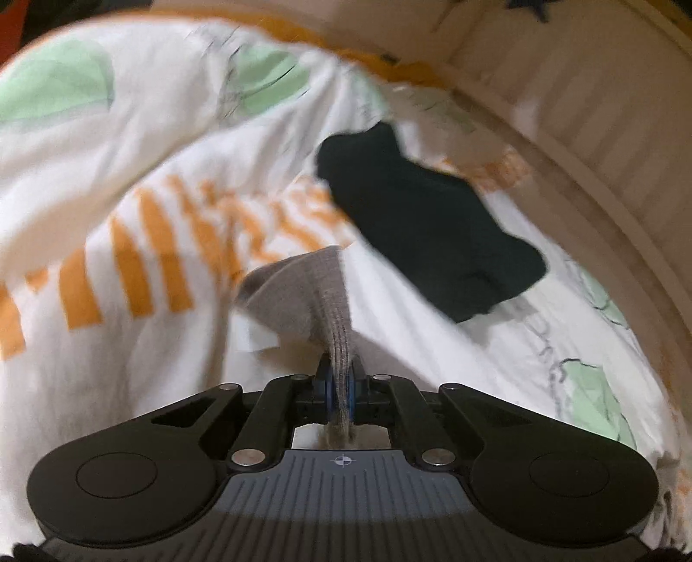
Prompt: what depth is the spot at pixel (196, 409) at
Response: 8.0 centimetres

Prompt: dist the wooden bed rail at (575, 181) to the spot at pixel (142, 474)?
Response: 117.3 centimetres

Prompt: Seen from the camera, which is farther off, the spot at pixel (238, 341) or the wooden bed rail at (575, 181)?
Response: the wooden bed rail at (575, 181)

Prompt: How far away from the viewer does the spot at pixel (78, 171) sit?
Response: 13.2 centimetres

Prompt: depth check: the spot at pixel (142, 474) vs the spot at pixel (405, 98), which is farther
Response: the spot at pixel (405, 98)

